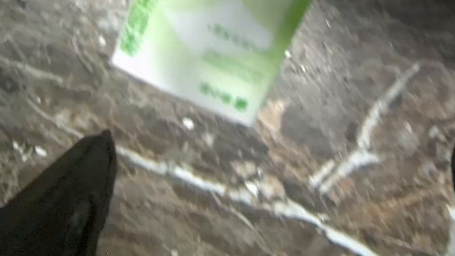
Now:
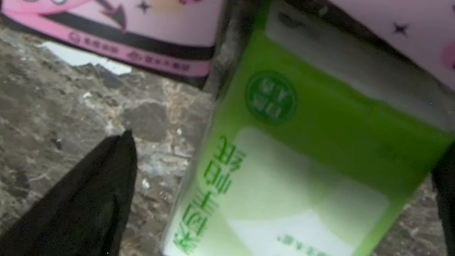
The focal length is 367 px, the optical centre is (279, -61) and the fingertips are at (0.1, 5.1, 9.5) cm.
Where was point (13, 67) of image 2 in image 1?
out of view
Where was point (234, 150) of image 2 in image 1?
out of view
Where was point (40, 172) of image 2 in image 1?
[4, 34]
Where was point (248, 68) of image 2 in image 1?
out of view
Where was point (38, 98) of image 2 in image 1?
out of view
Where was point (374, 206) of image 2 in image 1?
out of view
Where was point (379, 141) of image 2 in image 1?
out of view
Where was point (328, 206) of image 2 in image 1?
out of view
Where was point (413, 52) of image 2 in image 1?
out of view
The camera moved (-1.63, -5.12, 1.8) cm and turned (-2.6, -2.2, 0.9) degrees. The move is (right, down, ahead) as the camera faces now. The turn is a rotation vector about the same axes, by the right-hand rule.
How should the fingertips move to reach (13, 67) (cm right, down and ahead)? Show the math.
Match in image 1: out of view, so can't triangulate
Estimated depth ~ 12.5 cm
Right of the camera ~ -9.1 cm
Down from the camera ~ 4.1 cm
From the fingertips = (right, down, depth) - fingertips = (-9.1, 4.1, 12.5) - (0.1, 5.1, 9.5) = (-9.2, -1.0, 3.0) cm
Between the fingers? no
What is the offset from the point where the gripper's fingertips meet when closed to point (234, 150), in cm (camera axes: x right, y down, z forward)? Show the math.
Match in image 1: out of view, so can't triangulate
Estimated depth ~ 8.8 cm
Right of the camera ~ -1.1 cm
Down from the camera ~ 4.8 cm
From the fingertips = (right, down, depth) - fingertips = (-1.1, 4.8, 8.8) - (0.1, 5.1, 9.5) = (-1.2, -0.3, -0.7) cm
Between the fingers? yes
